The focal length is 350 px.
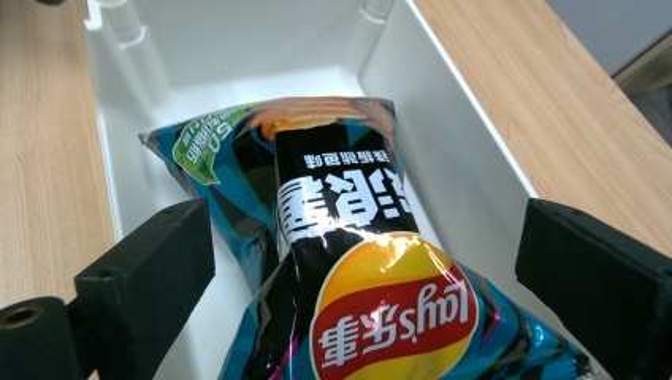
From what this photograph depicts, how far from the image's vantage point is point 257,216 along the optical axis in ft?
0.520

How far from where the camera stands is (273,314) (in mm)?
106

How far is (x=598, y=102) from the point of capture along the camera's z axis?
0.363 metres

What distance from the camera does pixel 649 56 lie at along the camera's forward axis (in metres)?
1.082

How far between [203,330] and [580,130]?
374 mm

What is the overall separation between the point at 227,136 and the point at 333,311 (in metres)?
0.091

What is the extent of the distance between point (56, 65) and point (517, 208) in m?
0.323

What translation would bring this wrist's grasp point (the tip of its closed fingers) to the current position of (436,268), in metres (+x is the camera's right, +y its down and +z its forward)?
(0.024, 0.019, 0.001)

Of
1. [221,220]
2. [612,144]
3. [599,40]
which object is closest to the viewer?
[221,220]

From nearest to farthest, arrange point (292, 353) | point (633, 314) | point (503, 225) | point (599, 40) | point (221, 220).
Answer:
point (633, 314)
point (292, 353)
point (221, 220)
point (503, 225)
point (599, 40)

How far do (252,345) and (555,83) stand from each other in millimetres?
396

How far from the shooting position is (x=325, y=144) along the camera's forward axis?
129mm

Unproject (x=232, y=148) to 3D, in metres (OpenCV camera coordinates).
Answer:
(-0.045, -0.018, 0.151)

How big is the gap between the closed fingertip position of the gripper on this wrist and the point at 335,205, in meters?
0.009

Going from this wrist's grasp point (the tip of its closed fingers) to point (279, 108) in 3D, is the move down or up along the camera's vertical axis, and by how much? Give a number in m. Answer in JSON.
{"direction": "up", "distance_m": 0.042}

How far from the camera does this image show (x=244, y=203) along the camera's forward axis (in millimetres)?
159

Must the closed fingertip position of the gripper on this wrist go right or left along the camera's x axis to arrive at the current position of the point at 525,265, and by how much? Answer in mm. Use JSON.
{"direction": "right", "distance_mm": 43}

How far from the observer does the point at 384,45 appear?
262 mm

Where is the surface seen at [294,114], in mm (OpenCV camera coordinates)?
(-17, -31, 141)

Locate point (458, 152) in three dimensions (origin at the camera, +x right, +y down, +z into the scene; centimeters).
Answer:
(7.8, -2.3, 21.8)

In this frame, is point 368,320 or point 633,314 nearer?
point 633,314

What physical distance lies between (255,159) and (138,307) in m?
0.088

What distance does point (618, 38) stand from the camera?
1108mm

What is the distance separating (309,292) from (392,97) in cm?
19.8

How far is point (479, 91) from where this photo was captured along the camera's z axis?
12.95 inches

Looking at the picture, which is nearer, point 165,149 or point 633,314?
point 633,314

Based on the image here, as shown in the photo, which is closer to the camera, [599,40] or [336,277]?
[336,277]
